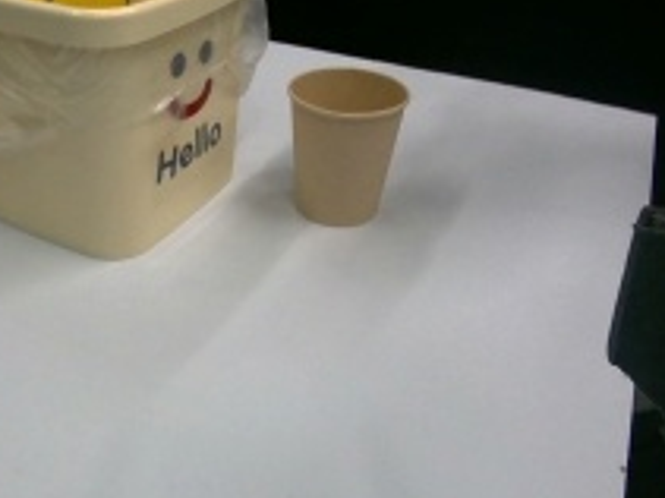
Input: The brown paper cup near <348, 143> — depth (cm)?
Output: About 39.5 cm
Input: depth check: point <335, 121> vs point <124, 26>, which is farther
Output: Point <335, 121>
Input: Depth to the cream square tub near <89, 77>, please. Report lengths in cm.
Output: About 31.9 cm
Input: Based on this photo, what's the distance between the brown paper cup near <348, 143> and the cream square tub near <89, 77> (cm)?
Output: About 15.0 cm
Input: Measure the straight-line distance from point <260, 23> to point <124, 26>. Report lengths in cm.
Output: About 14.3 cm
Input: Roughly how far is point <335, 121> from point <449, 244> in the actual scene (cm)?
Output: About 10.9 cm
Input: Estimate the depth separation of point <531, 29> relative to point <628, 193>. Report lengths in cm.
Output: About 39.5 cm
